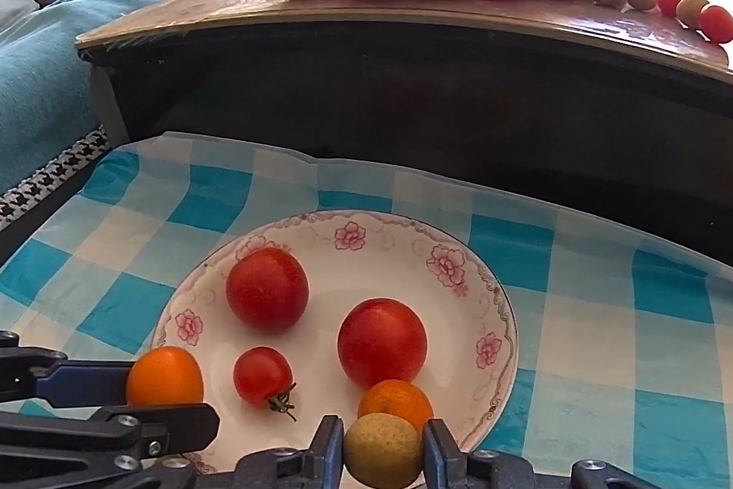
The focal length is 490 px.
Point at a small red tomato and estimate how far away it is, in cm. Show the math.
Position in the image: (263, 380)
Edges: (259, 406), (278, 352)
Apparent size = sqrt((278 - 259)**2 + (406 - 352)**2) = 57 px
Actual size ~ 2.8 cm
Depth = focal length * actual size / apparent size = 490 * 2.8 / 57 = 24.1 cm
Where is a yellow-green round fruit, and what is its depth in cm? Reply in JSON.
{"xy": [380, 445], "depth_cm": 13.0}
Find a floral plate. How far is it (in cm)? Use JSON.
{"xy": [355, 258], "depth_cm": 29.4}
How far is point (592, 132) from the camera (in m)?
0.254
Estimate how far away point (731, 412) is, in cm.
21.4
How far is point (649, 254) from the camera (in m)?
0.281
